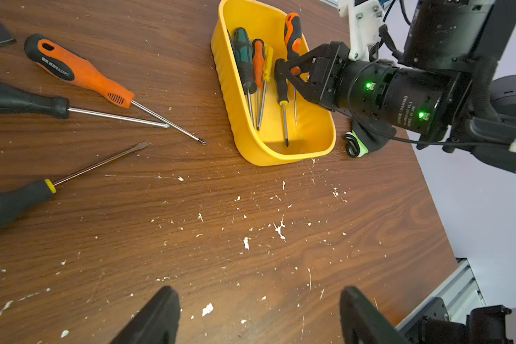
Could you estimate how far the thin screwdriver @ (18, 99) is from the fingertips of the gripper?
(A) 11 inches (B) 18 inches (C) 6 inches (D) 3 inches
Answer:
(A)
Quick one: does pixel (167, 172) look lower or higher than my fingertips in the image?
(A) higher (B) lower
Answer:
(A)
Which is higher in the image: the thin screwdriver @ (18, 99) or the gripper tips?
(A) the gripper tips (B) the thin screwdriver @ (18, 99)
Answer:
(B)
